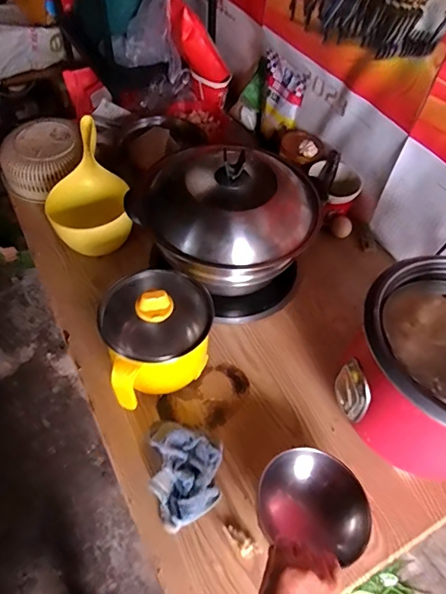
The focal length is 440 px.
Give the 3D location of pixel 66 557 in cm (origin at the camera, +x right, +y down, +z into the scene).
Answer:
(-41.3, 68.6, 116.7)

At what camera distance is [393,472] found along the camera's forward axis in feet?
2.21

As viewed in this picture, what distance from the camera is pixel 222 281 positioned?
787mm

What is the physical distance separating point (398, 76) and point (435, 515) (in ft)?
2.38

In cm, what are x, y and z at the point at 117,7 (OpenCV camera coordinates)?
(-26.6, -73.4, 112.0)

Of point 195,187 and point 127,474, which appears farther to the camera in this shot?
point 195,187

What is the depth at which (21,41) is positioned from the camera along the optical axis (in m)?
1.39

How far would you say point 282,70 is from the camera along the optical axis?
1013mm

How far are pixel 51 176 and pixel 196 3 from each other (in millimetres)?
697

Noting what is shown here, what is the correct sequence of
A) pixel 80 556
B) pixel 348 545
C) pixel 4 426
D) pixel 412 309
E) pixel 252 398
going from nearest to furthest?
pixel 348 545 → pixel 412 309 → pixel 252 398 → pixel 80 556 → pixel 4 426

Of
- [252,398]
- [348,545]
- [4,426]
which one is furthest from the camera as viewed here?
[4,426]

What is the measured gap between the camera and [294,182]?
34.35 inches

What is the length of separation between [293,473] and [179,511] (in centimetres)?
16.6

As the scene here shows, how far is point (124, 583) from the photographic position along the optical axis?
45.34 inches

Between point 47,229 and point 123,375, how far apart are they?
1.507 feet

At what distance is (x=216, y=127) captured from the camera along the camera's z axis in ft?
3.81

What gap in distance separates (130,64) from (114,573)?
4.462 feet

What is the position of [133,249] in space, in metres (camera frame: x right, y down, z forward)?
(-0.182, -0.097, 0.905)

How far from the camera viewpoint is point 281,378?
30.15 inches

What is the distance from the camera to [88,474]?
1.31 metres

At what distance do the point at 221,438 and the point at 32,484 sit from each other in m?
0.85

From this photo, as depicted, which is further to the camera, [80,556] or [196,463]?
[80,556]

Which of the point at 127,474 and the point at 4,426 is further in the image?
the point at 4,426
